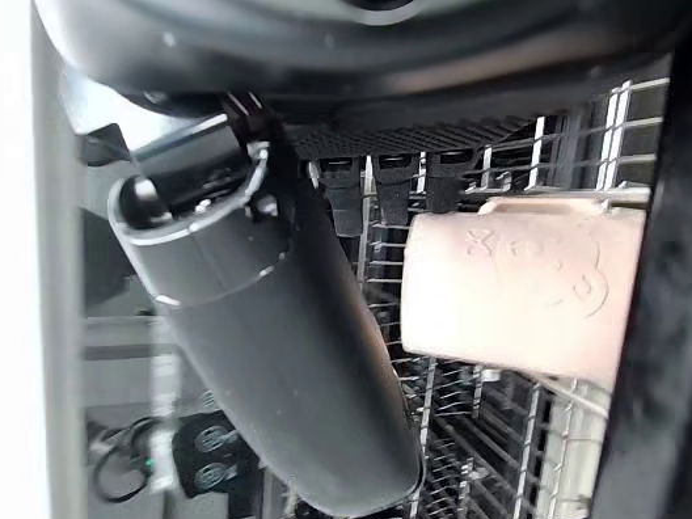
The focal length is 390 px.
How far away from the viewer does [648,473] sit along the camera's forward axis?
0.06 meters

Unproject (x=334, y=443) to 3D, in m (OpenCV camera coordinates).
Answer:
(-0.002, 0.034, 0.073)

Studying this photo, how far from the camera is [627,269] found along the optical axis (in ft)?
0.41

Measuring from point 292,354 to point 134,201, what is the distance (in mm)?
32

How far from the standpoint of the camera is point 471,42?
0.05 m

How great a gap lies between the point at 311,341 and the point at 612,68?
5.6 cm

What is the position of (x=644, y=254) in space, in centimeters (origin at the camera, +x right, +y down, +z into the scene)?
(4.6, -0.1, 6.1)

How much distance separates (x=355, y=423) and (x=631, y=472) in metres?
0.05

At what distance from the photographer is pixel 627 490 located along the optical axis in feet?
0.22

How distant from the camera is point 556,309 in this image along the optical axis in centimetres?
12.9

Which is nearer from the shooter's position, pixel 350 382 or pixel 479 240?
pixel 350 382

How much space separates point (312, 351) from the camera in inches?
2.50

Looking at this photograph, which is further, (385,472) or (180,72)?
(385,472)

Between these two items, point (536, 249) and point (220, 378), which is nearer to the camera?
point (220, 378)

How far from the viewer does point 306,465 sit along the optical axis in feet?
0.24

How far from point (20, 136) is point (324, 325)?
15.6cm

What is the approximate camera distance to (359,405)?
71 millimetres
